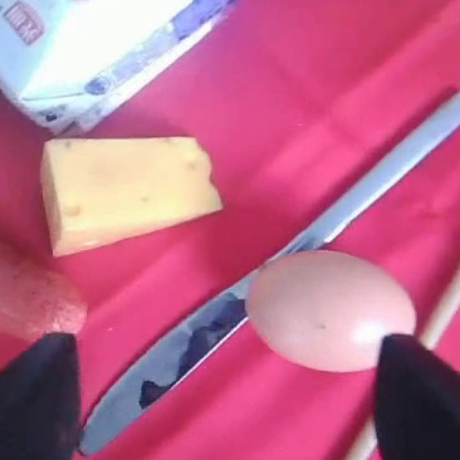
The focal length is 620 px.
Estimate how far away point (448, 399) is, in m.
0.091
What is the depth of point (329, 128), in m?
0.257
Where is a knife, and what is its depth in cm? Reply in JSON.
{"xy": [331, 221], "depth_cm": 24.7}
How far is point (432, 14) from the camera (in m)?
0.264
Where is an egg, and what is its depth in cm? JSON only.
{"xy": [331, 308], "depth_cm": 20.7}
